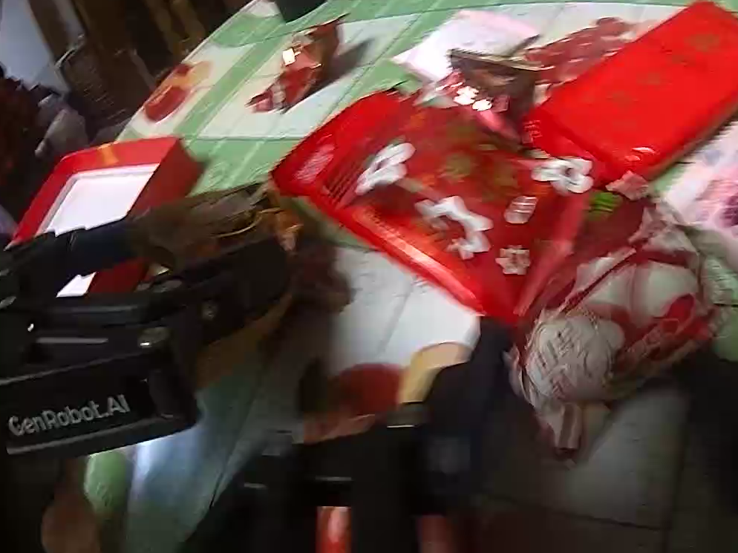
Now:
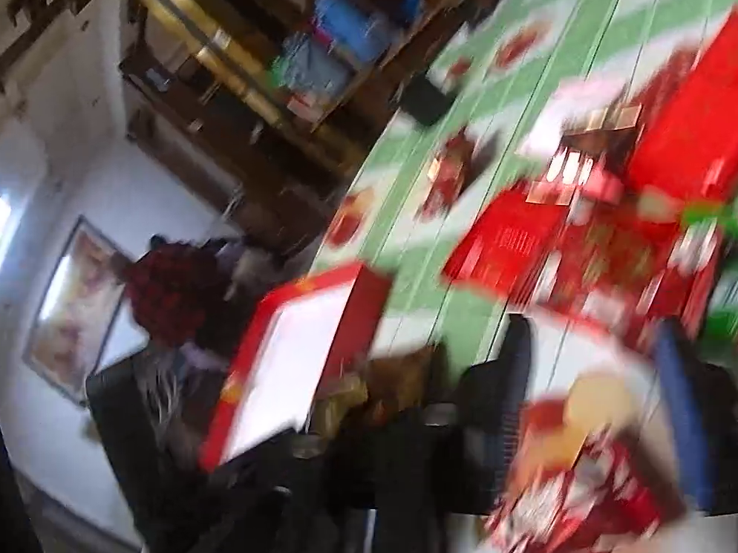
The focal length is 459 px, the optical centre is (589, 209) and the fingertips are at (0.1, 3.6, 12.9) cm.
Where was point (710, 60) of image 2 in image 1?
[661, 36]
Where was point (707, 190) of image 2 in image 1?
[635, 161]
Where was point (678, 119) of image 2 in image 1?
[612, 80]
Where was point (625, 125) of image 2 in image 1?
[533, 68]
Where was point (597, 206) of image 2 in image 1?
[488, 142]
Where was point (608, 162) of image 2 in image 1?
[508, 99]
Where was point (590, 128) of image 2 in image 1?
[489, 59]
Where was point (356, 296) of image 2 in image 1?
[161, 175]
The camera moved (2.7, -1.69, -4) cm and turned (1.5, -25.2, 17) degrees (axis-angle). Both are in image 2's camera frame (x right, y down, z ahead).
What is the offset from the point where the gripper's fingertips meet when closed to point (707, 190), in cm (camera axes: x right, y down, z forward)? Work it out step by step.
In image 1: (635, 161)
Lens distortion: small
Without the rotation = (635, 161) rotated by (-1.5, 25.2, -17) degrees = (842, 121)
Parallax in x = 842 - 707 = 135 px
Pixels from centre = 842 - 589 = 253 px
Depth = (focal length * move right - pixels from centre * move ahead) / parallax = (459 * 2.7 - 253 * (-4)) / 135 = (1239.3 - (-1012)) / 135 = 2251.3 / 135 = 16.7 cm
Right of the camera = (x - centre x) * depth / focal length = (707 - 589) * 16.7 / 459 = 4.3 cm
Down from the camera = (y - centre y) * depth / focal length = (190 - 209) * 16.7 / 459 = -0.7 cm
Offset = (right, down, depth) - fingertips = (4.3, -0.7, 16.7) - (0.1, 3.6, 12.9) = (4.2, -4.3, 3.8) cm
Is that point where the fingertips would close? no
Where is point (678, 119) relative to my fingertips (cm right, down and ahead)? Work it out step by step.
In image 1: (612, 80)
Lens distortion: small
Without the rotation = (612, 80) rotated by (-1.5, 25.2, -17) degrees = (785, 46)
Parallax in x = 785 - 678 = 107 px
Pixels from centre = 785 - 589 = 196 px
Depth = (focal length * move right - pixels from centre * move ahead) / parallax = (459 * 2.7 - 196 * (-4)) / 107 = (1239.3 - (-784)) / 107 = 2023.3 / 107 = 18.9 cm
Right of the camera: about 3.8 cm
Down from the camera: about -3.8 cm
Offset = (right, down, depth) - fingertips = (3.8, -3.8, 18.9) - (0.1, 3.6, 12.9) = (3.7, -7.4, 6.0) cm
Is that point where the fingertips would close? no
